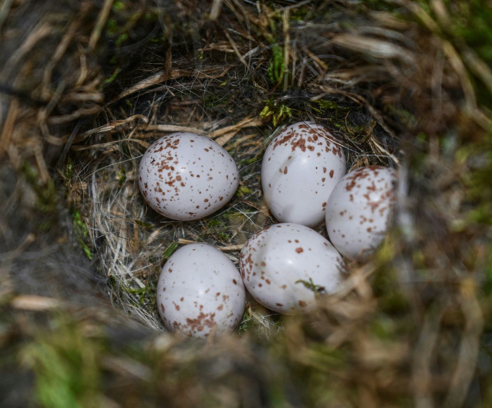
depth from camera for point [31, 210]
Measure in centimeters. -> 7.1
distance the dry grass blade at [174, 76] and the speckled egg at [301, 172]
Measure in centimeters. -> 2.5
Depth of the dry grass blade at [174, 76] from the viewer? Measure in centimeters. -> 8.4
